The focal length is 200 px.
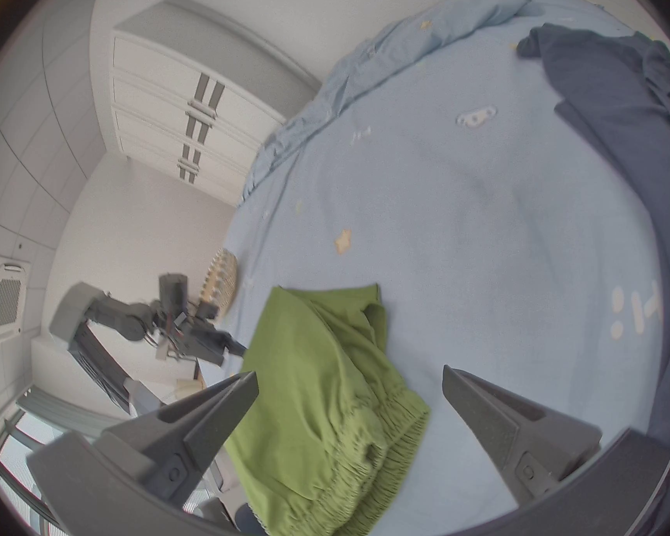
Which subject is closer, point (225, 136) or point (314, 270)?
point (314, 270)

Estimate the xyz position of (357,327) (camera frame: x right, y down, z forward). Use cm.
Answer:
(2.2, 5.9, 19.2)

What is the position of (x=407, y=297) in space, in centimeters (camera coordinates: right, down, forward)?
(6.7, 2.7, 17.7)

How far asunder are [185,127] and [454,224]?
6.652 feet

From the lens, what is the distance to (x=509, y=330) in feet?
0.348

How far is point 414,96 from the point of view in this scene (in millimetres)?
279

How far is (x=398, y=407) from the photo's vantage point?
5.03 inches

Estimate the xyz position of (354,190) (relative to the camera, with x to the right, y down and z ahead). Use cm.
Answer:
(3.0, -12.1, 30.4)

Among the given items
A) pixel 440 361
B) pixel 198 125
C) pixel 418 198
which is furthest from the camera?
pixel 198 125

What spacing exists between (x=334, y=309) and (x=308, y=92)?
1745mm

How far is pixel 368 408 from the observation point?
0.116 m

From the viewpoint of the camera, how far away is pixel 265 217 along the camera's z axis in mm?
635

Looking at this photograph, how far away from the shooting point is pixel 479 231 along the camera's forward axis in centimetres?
14.5

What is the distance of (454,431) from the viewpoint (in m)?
0.105

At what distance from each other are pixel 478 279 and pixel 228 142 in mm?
1887

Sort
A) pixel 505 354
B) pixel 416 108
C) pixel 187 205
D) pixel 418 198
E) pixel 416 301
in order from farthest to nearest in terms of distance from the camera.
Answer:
pixel 187 205
pixel 416 108
pixel 418 198
pixel 416 301
pixel 505 354

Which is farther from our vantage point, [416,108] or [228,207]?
[228,207]

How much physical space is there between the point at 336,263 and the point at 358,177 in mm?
148

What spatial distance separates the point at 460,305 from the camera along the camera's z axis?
0.140 metres

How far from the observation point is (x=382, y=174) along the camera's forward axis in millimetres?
267

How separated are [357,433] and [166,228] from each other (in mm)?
2904

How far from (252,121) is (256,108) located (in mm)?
120

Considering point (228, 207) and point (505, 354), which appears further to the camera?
point (228, 207)
